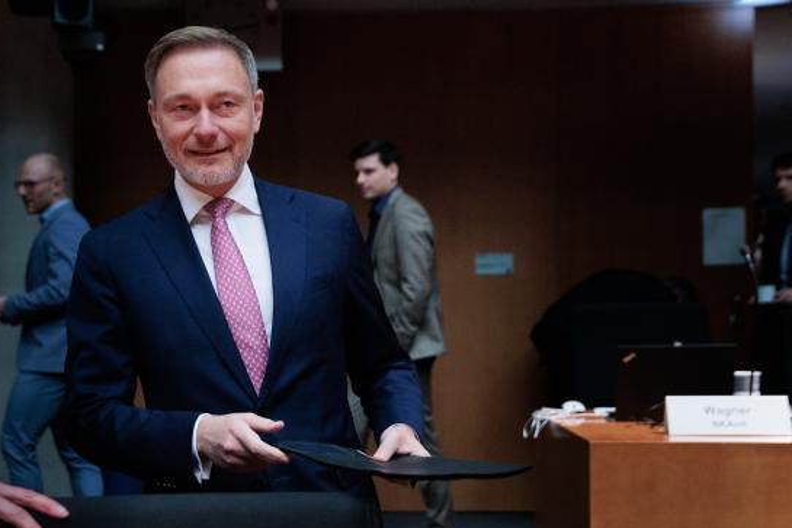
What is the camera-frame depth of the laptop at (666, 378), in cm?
317.8
